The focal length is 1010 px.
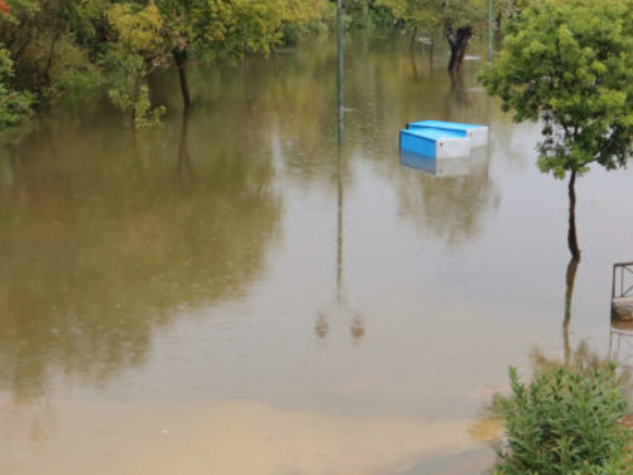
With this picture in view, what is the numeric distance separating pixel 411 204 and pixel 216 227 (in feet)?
15.0

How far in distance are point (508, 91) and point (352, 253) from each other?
4.15m

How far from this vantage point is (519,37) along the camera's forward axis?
1746 centimetres

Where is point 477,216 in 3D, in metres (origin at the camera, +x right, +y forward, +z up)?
(3.38, 21.98, 0.46)

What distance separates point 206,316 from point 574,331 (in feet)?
18.4

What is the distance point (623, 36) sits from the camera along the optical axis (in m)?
17.2

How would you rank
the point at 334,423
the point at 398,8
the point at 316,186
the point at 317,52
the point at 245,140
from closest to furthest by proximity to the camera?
the point at 334,423, the point at 316,186, the point at 245,140, the point at 398,8, the point at 317,52

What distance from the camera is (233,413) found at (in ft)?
42.0

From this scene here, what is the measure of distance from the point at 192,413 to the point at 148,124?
21.2 meters

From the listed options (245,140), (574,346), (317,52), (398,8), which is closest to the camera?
(574,346)

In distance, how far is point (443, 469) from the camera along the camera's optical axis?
11470 millimetres

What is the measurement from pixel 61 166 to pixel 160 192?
13.9ft

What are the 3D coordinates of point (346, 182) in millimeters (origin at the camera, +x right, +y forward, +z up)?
(706, 25239, 1383)

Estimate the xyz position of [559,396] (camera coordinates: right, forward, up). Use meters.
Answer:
(2.13, 9.34, -1.41)

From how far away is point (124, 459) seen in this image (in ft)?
37.9

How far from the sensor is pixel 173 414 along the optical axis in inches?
501

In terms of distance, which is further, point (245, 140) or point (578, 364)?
point (245, 140)

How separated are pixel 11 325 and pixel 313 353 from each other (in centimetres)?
485

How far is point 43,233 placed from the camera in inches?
807

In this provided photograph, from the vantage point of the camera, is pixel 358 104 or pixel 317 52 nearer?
pixel 358 104

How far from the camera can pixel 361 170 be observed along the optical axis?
26.6 metres

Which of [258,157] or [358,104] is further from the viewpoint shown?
[358,104]

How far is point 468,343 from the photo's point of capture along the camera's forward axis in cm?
1512
